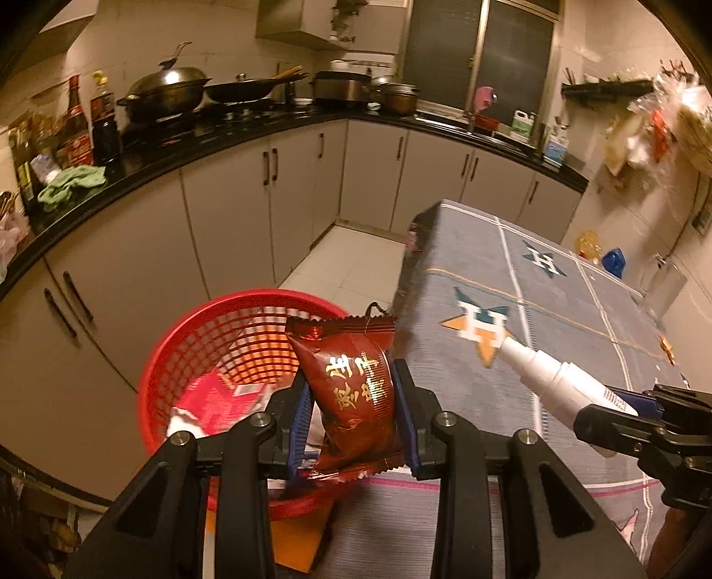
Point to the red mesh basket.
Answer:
[195,338]

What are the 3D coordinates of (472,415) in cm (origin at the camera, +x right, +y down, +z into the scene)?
(9.7, 9.7, 19.1)

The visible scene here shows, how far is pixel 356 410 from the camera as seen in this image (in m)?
0.097

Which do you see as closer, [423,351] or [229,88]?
[423,351]

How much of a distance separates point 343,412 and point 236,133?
82.3cm

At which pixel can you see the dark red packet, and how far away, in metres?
(353, 392), 0.099 metres

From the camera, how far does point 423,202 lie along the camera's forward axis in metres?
1.527

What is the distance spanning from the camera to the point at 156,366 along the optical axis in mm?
186

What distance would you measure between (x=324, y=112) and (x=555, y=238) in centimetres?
149.5

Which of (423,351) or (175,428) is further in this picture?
(423,351)

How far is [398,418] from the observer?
0.096 m

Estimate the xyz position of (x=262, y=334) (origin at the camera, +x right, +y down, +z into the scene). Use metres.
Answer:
(-0.097, 0.041, 0.281)

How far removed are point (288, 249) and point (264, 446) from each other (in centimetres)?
127.6

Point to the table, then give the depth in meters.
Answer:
(556,311), 0.310 meters

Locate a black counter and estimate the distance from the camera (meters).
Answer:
(187, 142), 0.545 meters

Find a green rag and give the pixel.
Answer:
[71,182]

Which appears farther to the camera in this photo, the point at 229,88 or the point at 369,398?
the point at 229,88

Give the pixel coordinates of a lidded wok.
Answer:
(166,91)

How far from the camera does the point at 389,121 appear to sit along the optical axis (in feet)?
4.218

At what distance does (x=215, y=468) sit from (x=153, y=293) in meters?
0.693

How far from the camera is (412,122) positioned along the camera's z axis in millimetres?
1275

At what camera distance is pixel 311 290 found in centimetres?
135.3

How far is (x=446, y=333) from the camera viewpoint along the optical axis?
25.4cm
